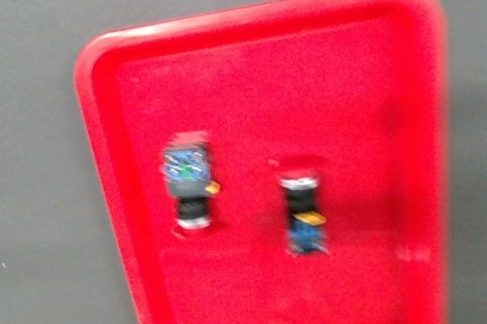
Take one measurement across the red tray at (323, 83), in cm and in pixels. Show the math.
Real size: about 26.8 cm
Edge pixels: (106, 200), (444, 175)
Size in the image = sqrt((444 - 106)^2 + (200 - 175)^2) = 339 px
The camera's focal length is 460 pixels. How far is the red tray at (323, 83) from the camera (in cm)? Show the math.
Depth = focal length * real size / size in the image = 460 * 26.8 / 339 = 36.4 cm
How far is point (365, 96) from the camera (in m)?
0.357
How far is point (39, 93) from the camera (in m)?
0.383
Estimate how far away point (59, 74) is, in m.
0.375
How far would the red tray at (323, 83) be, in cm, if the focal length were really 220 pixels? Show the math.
Depth = focal length * real size / size in the image = 220 * 26.8 / 339 = 17.4 cm
